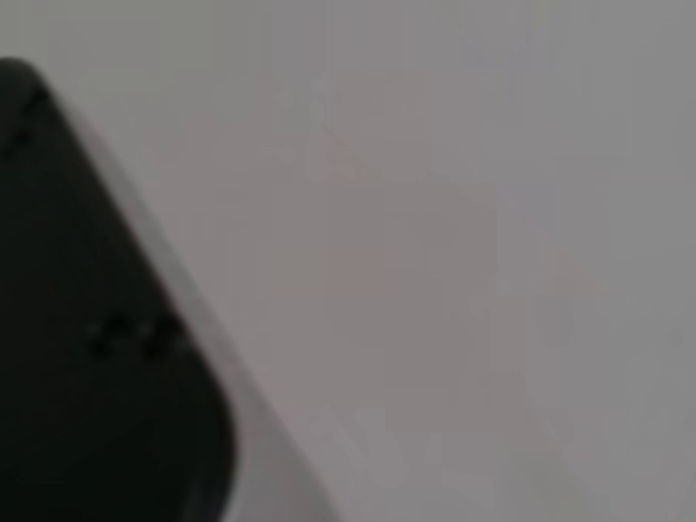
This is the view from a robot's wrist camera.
Q1. 0.3 m — is the spot at 292,146 closer than that to the camera? (yes/no)
A1. No

Q2. Find which of the spot at 579,122 and the spot at 102,78 lies farther from the camera. Use a full sentence.
A2. Of the spot at 579,122 and the spot at 102,78, the more remote from the camera is the spot at 102,78.

Q3. Checking: how far is the spot at 271,218 from my camera right now? Use a full sentence.
A3. The depth at the spot at 271,218 is 0.464 m.

